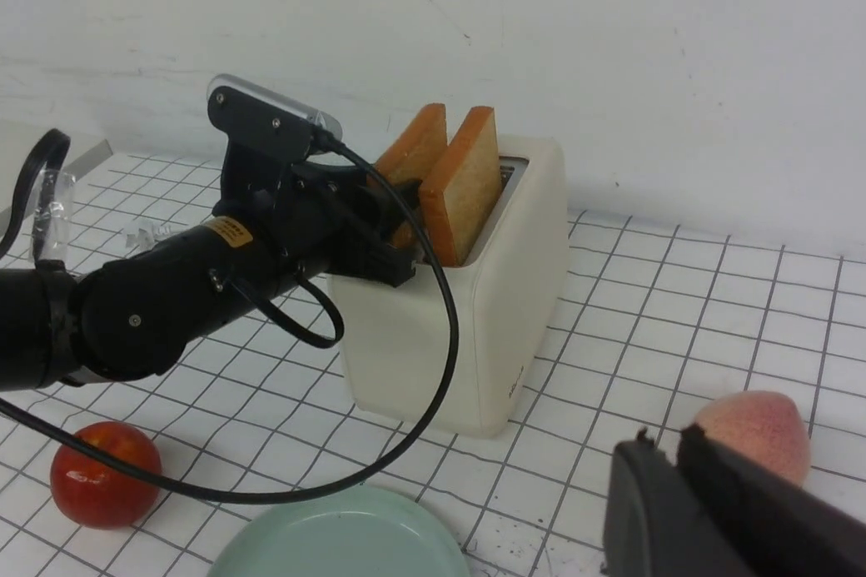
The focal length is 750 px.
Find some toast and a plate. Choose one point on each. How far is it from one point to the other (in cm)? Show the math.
Toast: pixel (462, 184), depth ≈ 51.3 cm
Plate: pixel (347, 546), depth ≈ 54.2 cm
Difference across the image ≈ 26.7 cm
Depth difference = 54.2 - 51.3 = 2.9 cm
Total distance = √(difference across the image² + depth difference²) = √(26.7² + 2.9²) = 26.9 cm
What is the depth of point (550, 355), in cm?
65.4
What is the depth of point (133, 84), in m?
1.070
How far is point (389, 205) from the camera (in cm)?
47.8
